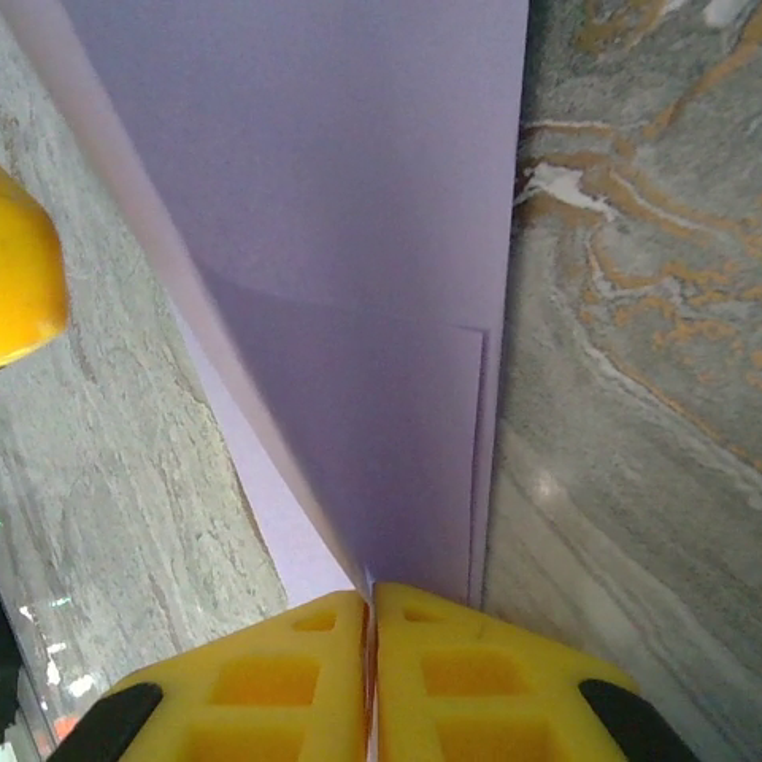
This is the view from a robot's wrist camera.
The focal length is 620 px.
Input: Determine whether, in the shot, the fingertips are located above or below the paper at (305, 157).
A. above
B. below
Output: B
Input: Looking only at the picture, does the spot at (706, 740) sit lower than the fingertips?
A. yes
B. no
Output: A
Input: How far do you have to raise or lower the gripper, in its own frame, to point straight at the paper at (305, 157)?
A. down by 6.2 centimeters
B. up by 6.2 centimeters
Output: B
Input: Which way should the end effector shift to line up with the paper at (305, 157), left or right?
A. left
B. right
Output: A
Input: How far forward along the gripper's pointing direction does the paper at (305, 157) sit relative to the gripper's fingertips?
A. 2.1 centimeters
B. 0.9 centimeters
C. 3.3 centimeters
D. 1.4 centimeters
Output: C
